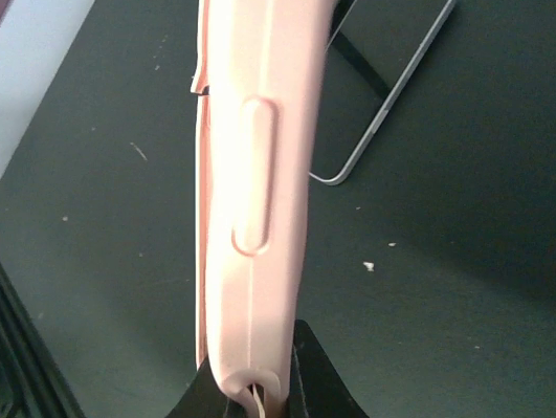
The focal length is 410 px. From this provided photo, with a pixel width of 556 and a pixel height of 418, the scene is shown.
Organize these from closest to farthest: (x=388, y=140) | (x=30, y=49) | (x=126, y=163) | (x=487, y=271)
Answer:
(x=487, y=271)
(x=388, y=140)
(x=126, y=163)
(x=30, y=49)

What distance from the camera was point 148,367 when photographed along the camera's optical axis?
1.025ft

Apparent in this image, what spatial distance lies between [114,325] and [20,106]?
0.458m

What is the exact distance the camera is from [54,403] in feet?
1.193

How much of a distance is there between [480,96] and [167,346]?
0.269 m

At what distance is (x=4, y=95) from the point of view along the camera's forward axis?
1.957ft

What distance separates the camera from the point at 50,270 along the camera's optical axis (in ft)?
1.438

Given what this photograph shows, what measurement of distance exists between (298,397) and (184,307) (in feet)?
0.857

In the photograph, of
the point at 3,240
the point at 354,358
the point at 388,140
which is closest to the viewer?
the point at 354,358

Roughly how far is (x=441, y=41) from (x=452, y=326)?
0.561 ft

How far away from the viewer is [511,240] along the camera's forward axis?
0.205 meters

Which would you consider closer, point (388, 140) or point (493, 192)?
point (493, 192)

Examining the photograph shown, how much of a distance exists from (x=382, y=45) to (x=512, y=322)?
0.600 ft

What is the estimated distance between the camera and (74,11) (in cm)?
60.9

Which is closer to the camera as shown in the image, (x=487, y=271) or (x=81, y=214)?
(x=487, y=271)

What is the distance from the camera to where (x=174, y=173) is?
367 millimetres

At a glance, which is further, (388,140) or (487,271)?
(388,140)

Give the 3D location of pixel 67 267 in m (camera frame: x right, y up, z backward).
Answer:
(-0.223, -0.062, -0.420)

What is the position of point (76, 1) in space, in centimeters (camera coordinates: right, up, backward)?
(-31.2, 32.2, -60.6)

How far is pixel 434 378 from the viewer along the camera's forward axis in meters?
0.205

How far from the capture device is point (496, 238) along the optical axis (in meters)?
0.208

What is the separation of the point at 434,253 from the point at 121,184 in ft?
1.015

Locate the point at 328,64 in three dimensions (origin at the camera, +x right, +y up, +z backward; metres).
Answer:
(0.036, 0.104, -0.296)
